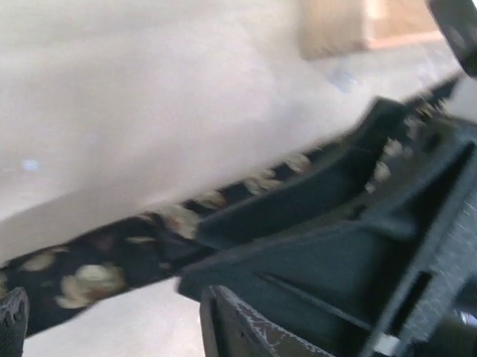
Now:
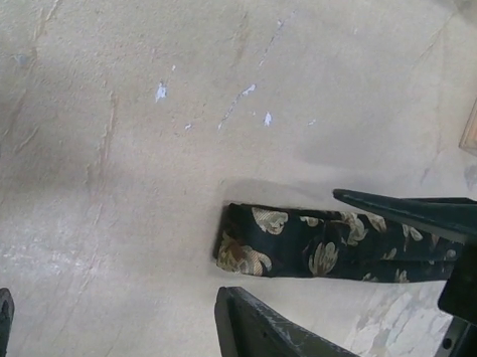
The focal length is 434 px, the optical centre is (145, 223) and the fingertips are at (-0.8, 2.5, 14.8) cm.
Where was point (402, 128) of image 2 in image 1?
[215, 82]
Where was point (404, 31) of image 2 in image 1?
out of view
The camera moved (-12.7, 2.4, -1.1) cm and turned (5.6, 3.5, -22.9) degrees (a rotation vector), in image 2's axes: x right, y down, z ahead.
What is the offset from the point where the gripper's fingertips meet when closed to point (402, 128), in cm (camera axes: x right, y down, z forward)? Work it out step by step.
In image 1: (215, 82)
Lens distortion: small
Corrected for the turn = (215, 82) rotated by (-5.6, -3.5, 22.9) degrees = (227, 159)
Disparity in x = 227 - 402 = -175 px
Pixels from centre = 227 - 145 = 82 px
Depth = (focal length * move right - pixels from centre * move ahead) / disparity = (434 * (-12.7) - 82 * (-1.1)) / (-175) = (-5511.8 - (-90.2)) / (-175) = -5421.6 / (-175) = 31.0 cm
Right of the camera ~ 18.5 cm
Down from the camera ~ -6.9 cm
Offset = (right, down, depth) - fingertips = (18.5, -6.9, 31.0) - (-0.8, 2.5, 14.8) = (19.3, -9.4, 16.2) cm
Between the fingers? no
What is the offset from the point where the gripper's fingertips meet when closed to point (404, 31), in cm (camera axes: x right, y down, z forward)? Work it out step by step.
In image 1: out of view, so can't triangulate
Estimated depth ~ 27.4 cm
Right of the camera ~ 16.6 cm
Down from the camera ~ -12.3 cm
Offset = (right, down, depth) - fingertips = (16.6, -12.3, 27.4) - (-0.8, 2.5, 14.8) = (17.4, -14.8, 12.6) cm
Between the fingers? no
